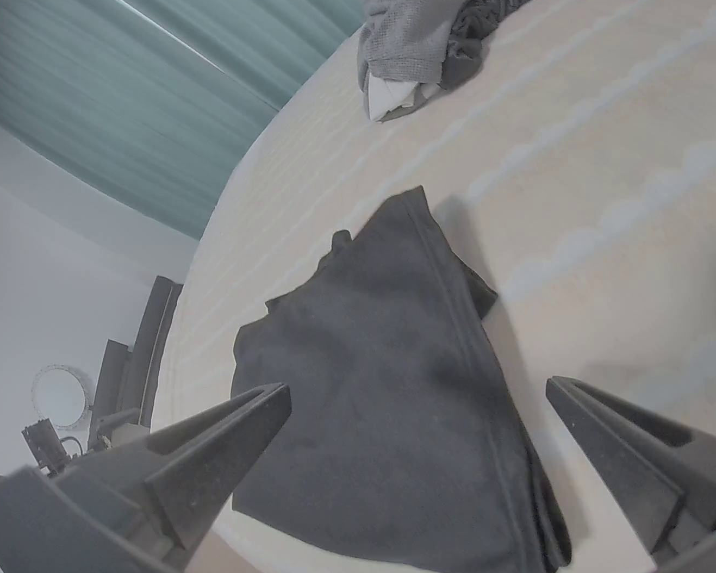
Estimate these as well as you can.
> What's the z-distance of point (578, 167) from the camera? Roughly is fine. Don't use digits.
twelve centimetres
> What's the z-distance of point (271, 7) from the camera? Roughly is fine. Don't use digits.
ninety-six centimetres
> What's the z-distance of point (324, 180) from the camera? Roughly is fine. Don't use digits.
thirty-seven centimetres
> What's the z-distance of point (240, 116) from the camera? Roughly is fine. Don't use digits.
one hundred fifty-one centimetres
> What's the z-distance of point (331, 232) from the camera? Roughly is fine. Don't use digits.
thirty centimetres
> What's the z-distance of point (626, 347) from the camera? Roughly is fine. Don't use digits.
eight centimetres
